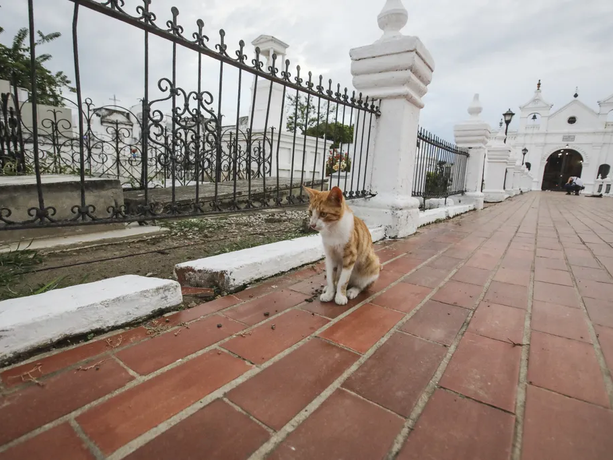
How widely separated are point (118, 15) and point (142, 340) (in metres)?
1.73

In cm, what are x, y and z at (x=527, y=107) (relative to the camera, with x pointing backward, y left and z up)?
(-3684, -2643, 1471)

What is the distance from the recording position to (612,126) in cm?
3260

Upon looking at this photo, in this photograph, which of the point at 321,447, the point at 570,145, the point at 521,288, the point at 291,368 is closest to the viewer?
the point at 321,447

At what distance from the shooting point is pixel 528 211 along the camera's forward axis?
26.1 feet

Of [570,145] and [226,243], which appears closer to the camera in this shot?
[226,243]

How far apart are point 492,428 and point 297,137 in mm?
7244

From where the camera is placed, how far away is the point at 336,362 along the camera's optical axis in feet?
4.12

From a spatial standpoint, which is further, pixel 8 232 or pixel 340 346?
pixel 8 232

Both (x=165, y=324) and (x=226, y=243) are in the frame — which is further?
(x=226, y=243)

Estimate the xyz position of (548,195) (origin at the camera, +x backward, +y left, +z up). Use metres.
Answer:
(-18.20, -14.27, 2.03)

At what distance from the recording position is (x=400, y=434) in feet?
3.01

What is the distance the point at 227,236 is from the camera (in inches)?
155

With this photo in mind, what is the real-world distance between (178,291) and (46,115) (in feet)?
24.3

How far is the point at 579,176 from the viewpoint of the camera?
34.3 metres

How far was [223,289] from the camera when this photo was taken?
6.39ft

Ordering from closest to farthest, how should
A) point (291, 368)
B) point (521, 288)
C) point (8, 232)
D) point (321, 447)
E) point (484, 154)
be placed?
point (321, 447), point (291, 368), point (521, 288), point (8, 232), point (484, 154)

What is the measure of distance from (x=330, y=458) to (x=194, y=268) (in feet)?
4.90

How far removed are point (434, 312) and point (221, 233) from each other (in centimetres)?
306

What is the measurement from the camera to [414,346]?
54.8 inches

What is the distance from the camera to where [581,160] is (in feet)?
112

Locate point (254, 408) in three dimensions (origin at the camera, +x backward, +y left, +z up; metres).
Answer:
(-0.99, 0.17, -0.59)

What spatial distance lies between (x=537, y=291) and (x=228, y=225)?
375 cm
